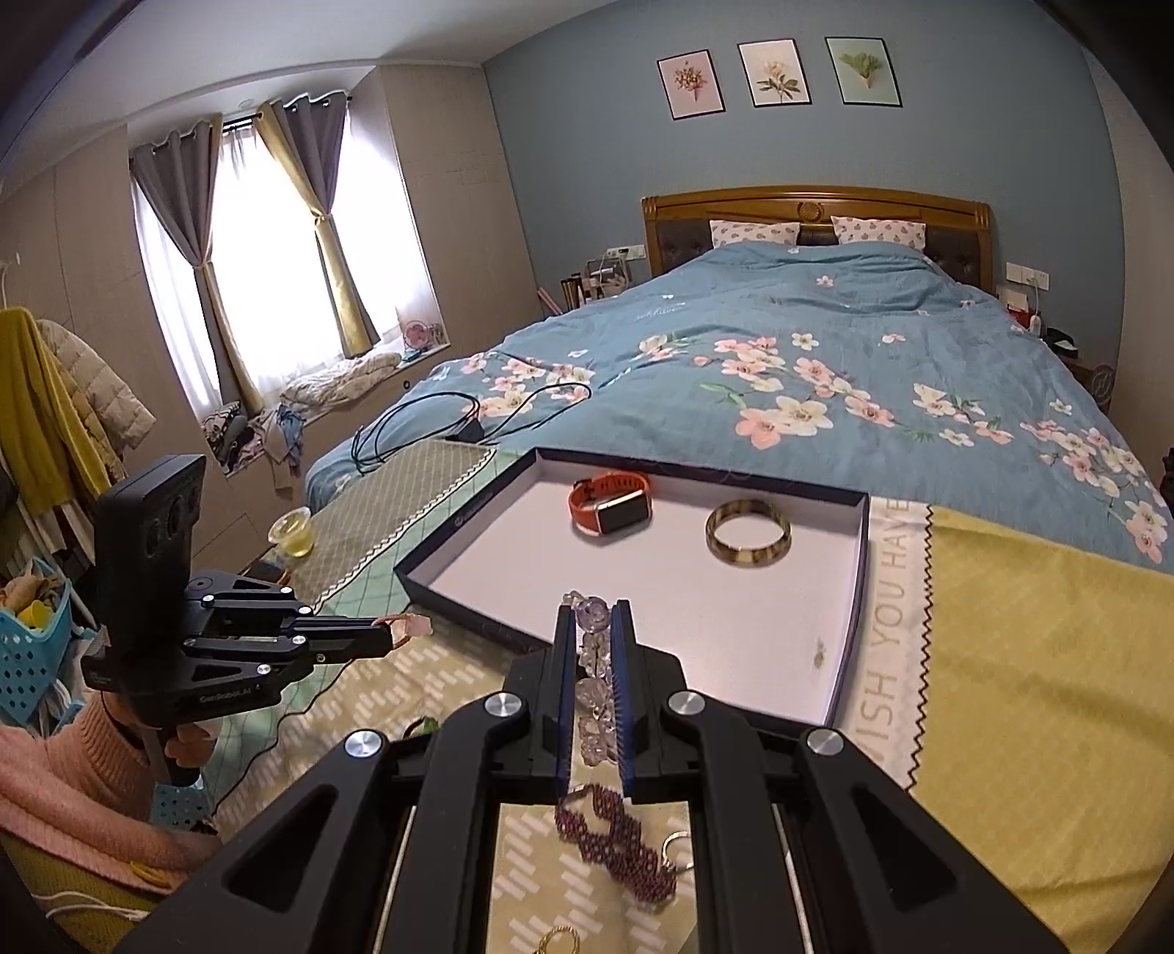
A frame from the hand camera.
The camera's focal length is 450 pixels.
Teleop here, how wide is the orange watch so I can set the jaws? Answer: 6.3 centimeters
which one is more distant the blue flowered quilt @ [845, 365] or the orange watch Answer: the blue flowered quilt
